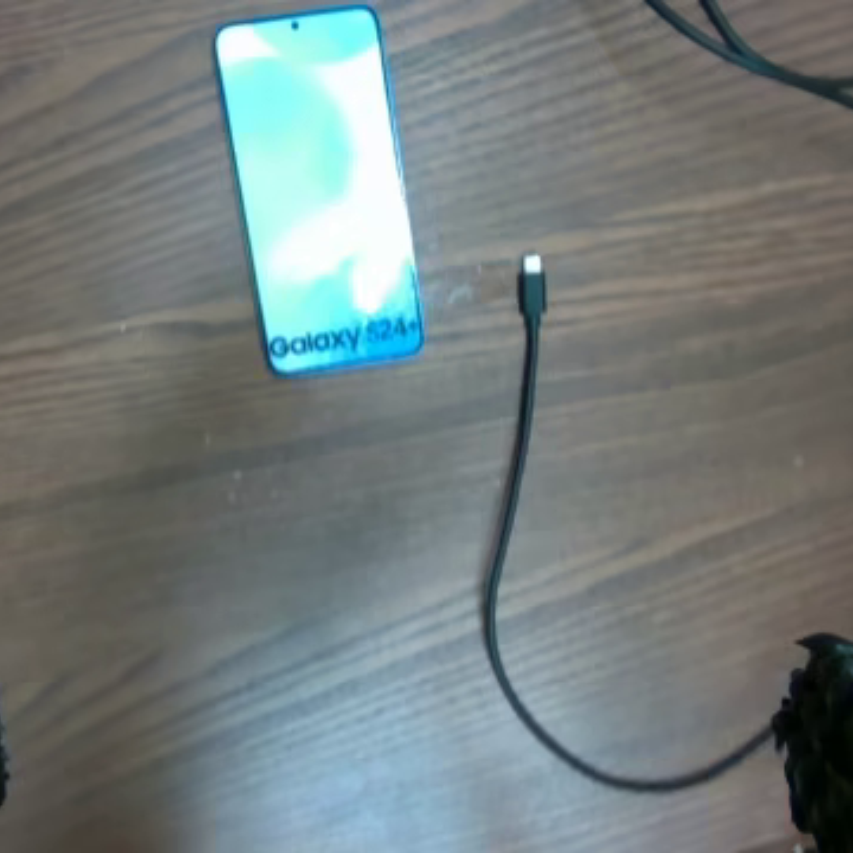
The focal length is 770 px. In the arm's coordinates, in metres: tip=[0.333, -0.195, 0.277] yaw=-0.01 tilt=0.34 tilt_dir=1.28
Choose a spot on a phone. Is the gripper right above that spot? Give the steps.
Phone: pixel (302, 62)
Spot straight below the gripper: (311, 419)
Gap right in the image ≈ -0.004 m
Gap up in the image ≈ 0.161 m
Image right, in the arm's axes = (cos(yaw), sin(yaw)) = (cos(-0.01), sin(-0.01)) = (1.000, -0.010)
Image up, in the arm's axes = (-sin(yaw), cos(yaw)) = (0.010, 1.000)
Move = gap right × image right + gap up × image up = -0.004 × (1.000, -0.010) + 0.161 × (0.010, 1.000) = (-0.002, 0.161) m
Target = tip + move = (0.333, -0.195) + (-0.002, 0.161) = (0.331, -0.034) m
Length of the move = √((-0.002)² + 0.161²) = 0.161 m
Lined up (within 0.02 m)? 0.161 ≥ 0.02, so no
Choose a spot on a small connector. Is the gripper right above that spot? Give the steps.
Small connector: pixel (534, 276)
Spot straight below the gripper: (311, 419)
Gap right in the image ≈ 0.105 m
Gap up in the image ≈ 0.070 m
Image right, in the arm's axes = (cos(yaw), sin(yaw)) = (cos(-0.01), sin(-0.01)) = (1.000, -0.010)
Image up, in the arm's axes = (-sin(yaw), cos(yaw)) = (0.010, 1.000)
Move = gap right × image right + gap up × image up = 0.105 × (1.000, -0.010) + 0.070 × (0.010, 1.000) = (0.106, 0.069) m
Target = tip + move = (0.333, -0.195) + (0.106, 0.069) = (0.439, -0.126) m
Length of the move = √(0.106² + 0.069²) = 0.126 m
Lined up (within 0.02 m)? 0.126 ≥ 0.02, so no
